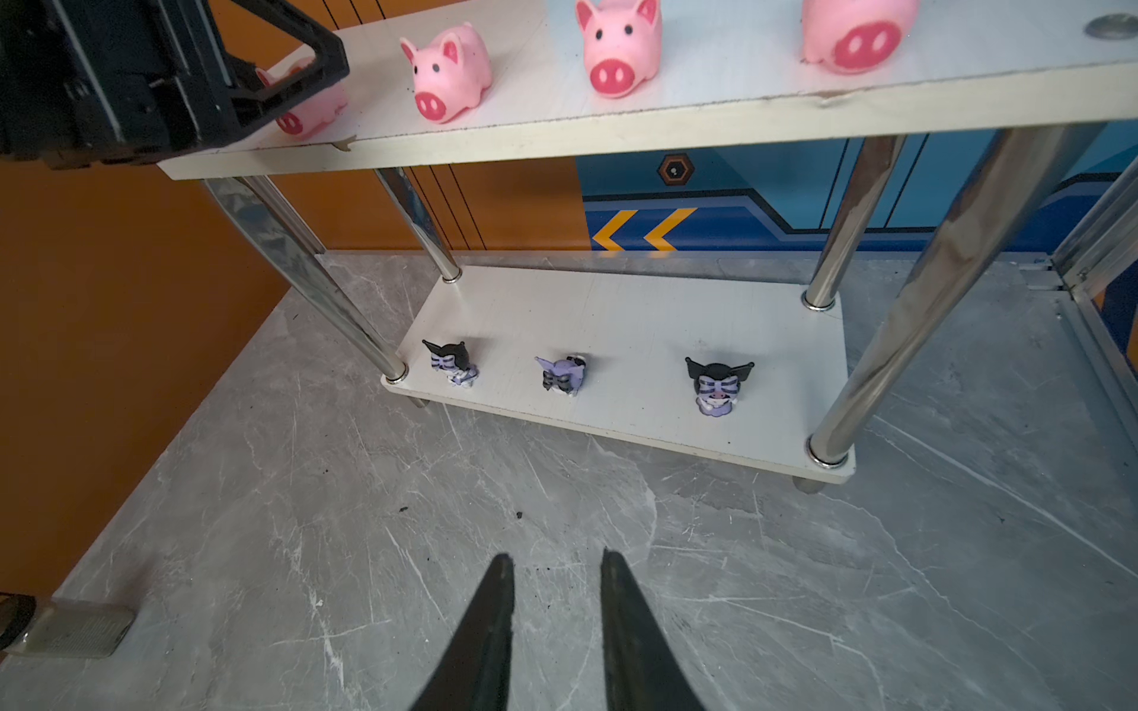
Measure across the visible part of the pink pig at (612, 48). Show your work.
True size ≈ 3.0 cm
Opposite edges: (584, 48), (661, 48)
Size in pixels = 661 - 584 = 77 px
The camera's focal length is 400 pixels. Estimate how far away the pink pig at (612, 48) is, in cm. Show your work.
Distance from the camera = focal length × true size / size in pixels = 400 × 3.0 / 77 = 15.6 cm
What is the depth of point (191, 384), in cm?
67.4
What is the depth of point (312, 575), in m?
0.448
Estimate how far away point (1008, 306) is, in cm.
43.4
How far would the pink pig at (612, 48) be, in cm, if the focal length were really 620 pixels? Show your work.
Distance from the camera = focal length × true size / size in pixels = 620 × 3.0 / 77 = 24.2 cm
